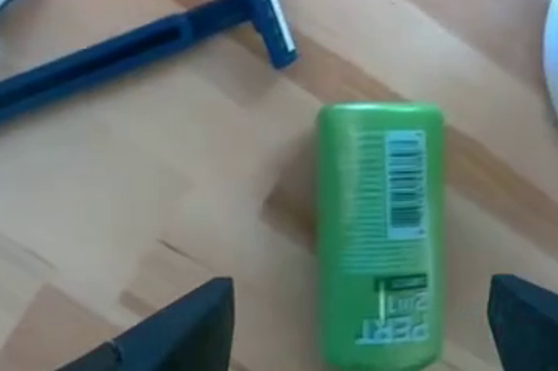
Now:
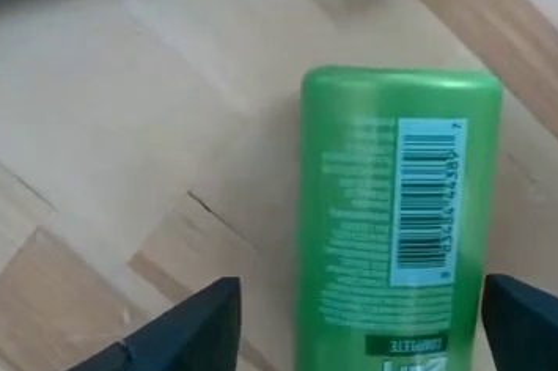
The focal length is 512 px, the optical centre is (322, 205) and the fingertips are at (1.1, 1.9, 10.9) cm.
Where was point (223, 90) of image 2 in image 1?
[175, 166]
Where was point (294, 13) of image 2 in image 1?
[215, 106]
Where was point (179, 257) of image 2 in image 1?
[157, 289]
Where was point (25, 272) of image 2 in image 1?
[36, 322]
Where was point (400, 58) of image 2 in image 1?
[290, 124]
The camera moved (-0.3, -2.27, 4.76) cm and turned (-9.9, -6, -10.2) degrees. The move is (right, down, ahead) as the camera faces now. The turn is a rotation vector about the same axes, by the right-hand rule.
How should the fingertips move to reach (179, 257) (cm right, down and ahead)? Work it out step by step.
In image 1: (157, 289)
Lens distortion: small
With the camera's turn undone = (157, 289) rotated by (9.9, 6, 10.2) degrees = (211, 174)
Parallax in y = 174 - 257 = -83 px
Pixels from centre = 174 - 205 = -31 px
Depth = (focal length * move down - pixels from centre * move ahead) / parallax = (512 * (-2.27) - (-31) * 4.76) / (-83) = (-1162.24 - (-147.56)) / (-83) = -1014.68 / (-83) = 12.2 cm
Right of the camera = (x - centre x) * depth / focal length = (179 - 322) * 12.2 / 512 = -3.4 cm
Down from the camera = (y - centre y) * depth / focal length = (257 - 205) * 12.2 / 512 = 1.2 cm
From the fingertips = (right, down, depth) - fingertips = (-3.4, 1.2, 12.2) - (1.1, 1.9, 10.9) = (-4.5, -0.7, 1.3) cm
Would the fingertips close on that exact spot? maybe
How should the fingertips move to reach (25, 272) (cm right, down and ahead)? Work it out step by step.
In image 1: (36, 322)
Lens distortion: small
With the camera's turn undone = (36, 322) rotated by (9.9, 6, 10.2) degrees = (99, 184)
Parallax in y = 184 - 272 = -88 px
Pixels from centre = 184 - 205 = -21 px
Depth = (focal length * move down - pixels from centre * move ahead) / parallax = (512 * (-2.27) - (-21) * 4.76) / (-88) = (-1162.24 - (-99.96)) / (-88) = -1062.28 / (-88) = 12.1 cm
Right of the camera = (x - centre x) * depth / focal length = (25 - 322) * 12.1 / 512 = -7.0 cm
Down from the camera = (y - centre y) * depth / focal length = (272 - 205) * 12.1 / 512 = 1.6 cm
From the fingertips = (right, down, depth) - fingertips = (-7.0, 1.6, 12.1) - (1.1, 1.9, 10.9) = (-8.1, -0.3, 1.2) cm
Would the fingertips close on that exact spot? no
